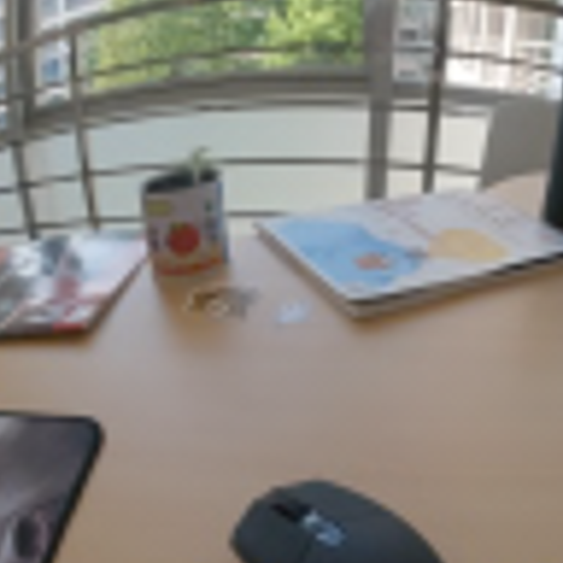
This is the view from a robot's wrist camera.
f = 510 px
Estimate the real-world distance between the surface at (425, 407) and the surface at (26, 143).
Answer:
224.2 centimeters
Distance from camera: which is greater, the surface at (149, 202) or the surface at (208, 14)?
Answer:
The surface at (208, 14)
Say how much deeper the surface at (26, 143) sits than the surface at (126, 519).
Answer:
177.5 centimeters
